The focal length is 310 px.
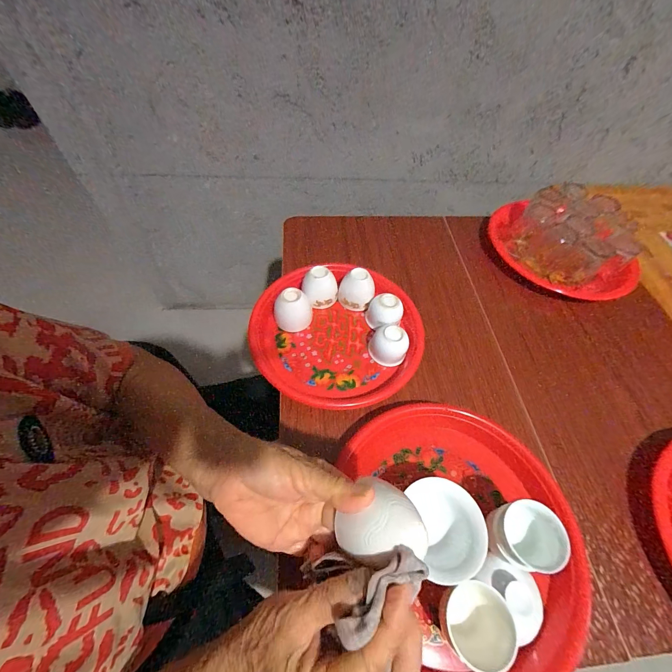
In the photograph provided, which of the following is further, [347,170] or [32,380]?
[347,170]

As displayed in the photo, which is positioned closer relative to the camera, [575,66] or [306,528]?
[306,528]

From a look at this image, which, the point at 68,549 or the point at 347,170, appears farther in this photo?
the point at 347,170

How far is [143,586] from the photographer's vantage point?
29.0 centimetres

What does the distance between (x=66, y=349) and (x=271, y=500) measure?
20.8cm

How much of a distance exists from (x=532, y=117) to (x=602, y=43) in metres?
0.139

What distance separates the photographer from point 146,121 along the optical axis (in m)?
0.649

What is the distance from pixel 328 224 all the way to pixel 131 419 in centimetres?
46.9

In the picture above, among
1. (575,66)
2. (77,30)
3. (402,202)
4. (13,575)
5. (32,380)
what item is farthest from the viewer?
(402,202)

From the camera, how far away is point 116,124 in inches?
25.71

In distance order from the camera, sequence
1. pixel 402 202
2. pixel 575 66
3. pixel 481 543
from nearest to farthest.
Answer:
pixel 481 543
pixel 575 66
pixel 402 202

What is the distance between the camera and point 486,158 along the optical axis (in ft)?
2.460

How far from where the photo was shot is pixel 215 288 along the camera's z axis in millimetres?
1082

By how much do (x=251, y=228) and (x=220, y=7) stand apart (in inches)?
17.53

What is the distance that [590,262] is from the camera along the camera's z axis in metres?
0.507

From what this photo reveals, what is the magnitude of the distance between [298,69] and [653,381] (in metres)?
0.808

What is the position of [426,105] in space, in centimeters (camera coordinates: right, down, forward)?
(18.9, -48.3, 65.6)

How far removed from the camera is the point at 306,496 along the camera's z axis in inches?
8.85

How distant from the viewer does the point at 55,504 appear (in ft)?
0.731

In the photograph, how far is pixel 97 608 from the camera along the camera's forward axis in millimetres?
233

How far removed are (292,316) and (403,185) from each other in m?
0.565

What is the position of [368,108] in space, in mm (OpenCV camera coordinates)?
(67, -475, 653)

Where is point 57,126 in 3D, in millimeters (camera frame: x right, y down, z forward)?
(-588, -444, 662)
